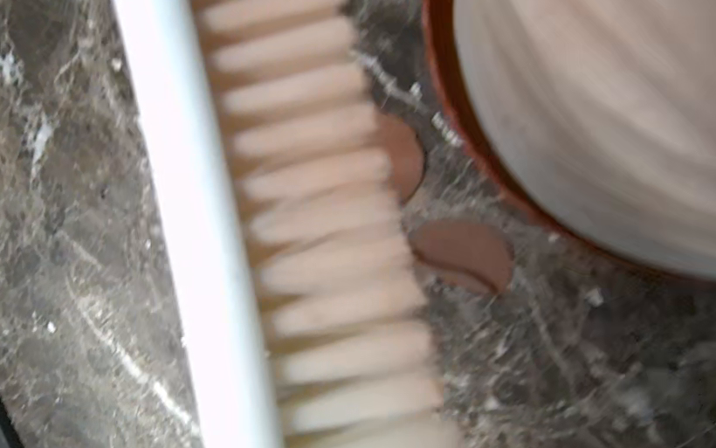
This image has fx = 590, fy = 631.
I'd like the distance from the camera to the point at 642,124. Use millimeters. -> Its depth is about 145 millimeters.
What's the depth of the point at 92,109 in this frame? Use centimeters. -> The camera is 28.7 centimeters from the point at 92,109.
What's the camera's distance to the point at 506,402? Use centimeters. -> Somewhere near 25.1 centimeters.
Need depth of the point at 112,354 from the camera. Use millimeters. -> I'd estimate 263 millimeters.
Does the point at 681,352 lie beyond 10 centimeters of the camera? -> yes
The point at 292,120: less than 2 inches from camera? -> no
